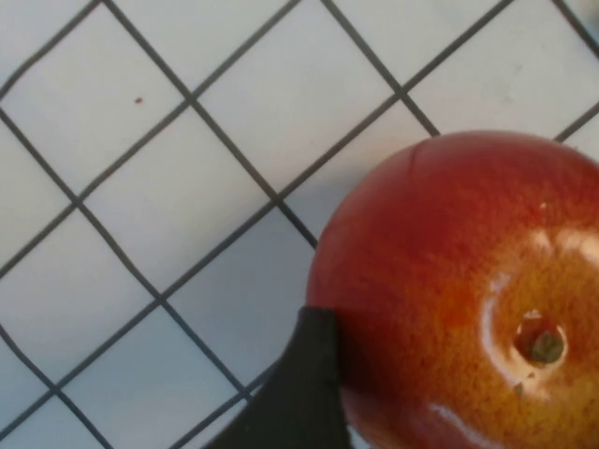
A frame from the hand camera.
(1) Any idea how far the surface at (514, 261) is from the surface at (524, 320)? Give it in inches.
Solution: Around 0.4 in, point to point.
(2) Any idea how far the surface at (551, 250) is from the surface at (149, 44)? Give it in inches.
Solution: Around 5.3 in, point to point.
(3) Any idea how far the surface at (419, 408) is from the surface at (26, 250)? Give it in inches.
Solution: Around 5.7 in, point to point.
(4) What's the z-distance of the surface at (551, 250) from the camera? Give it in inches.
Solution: About 3.6 in from the camera.
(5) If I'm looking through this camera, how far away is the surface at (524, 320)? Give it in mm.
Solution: Estimated at 91 mm.
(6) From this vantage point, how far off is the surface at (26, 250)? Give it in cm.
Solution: The depth is 18.8 cm.
